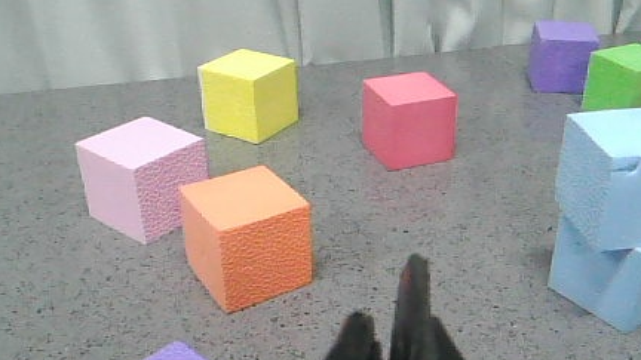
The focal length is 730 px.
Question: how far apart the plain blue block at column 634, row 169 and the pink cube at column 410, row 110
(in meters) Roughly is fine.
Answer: 0.24 meters

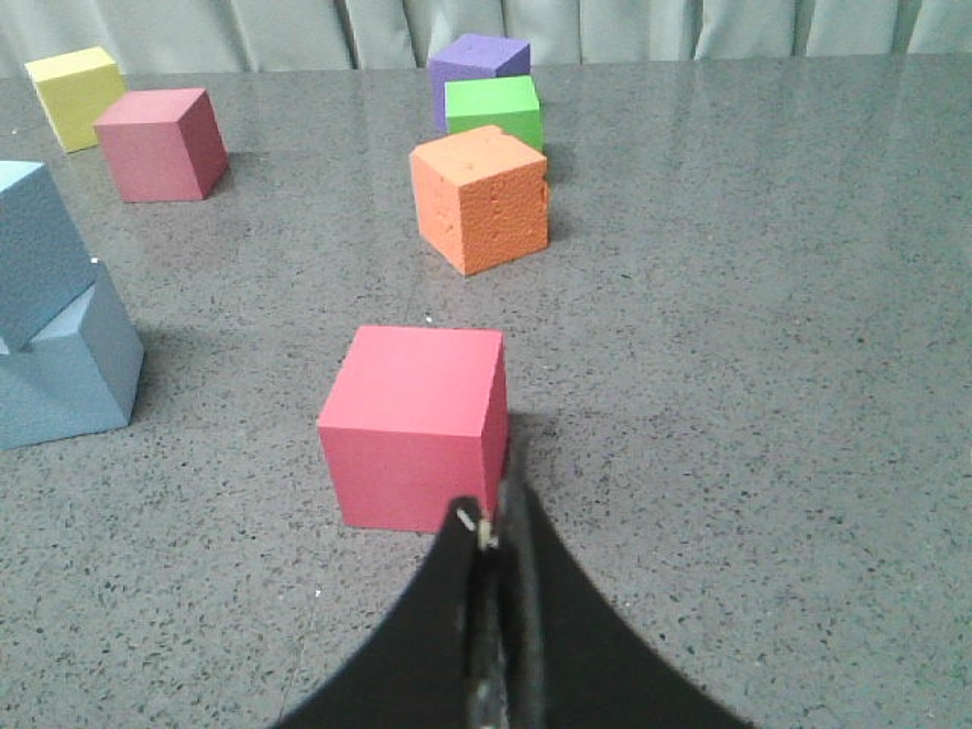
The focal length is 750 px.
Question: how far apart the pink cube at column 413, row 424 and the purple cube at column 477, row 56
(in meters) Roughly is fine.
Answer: 0.39 meters

